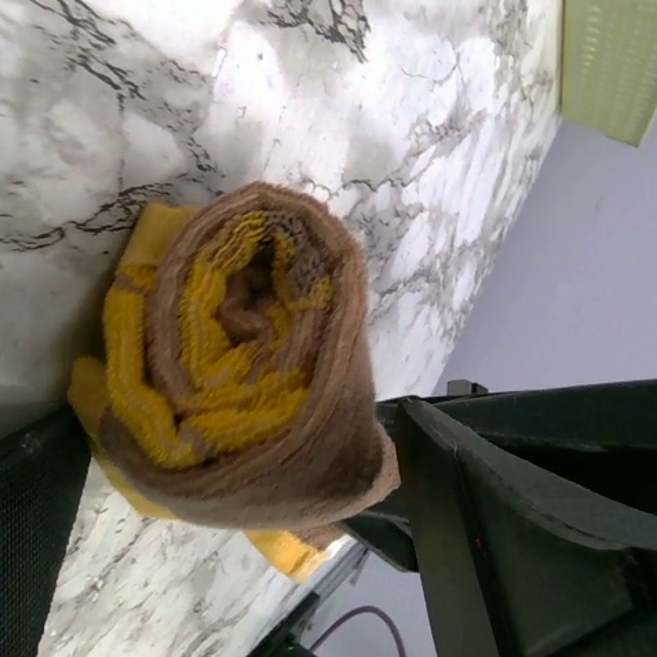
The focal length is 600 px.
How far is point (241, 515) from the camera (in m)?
0.12
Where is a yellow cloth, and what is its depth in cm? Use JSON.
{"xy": [99, 379], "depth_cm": 13.4}
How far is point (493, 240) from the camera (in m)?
0.61
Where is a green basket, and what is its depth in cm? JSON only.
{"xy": [627, 35], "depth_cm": 39.9}
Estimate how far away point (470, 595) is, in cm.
9.7
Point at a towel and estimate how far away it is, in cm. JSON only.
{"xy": [241, 444], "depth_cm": 11.1}
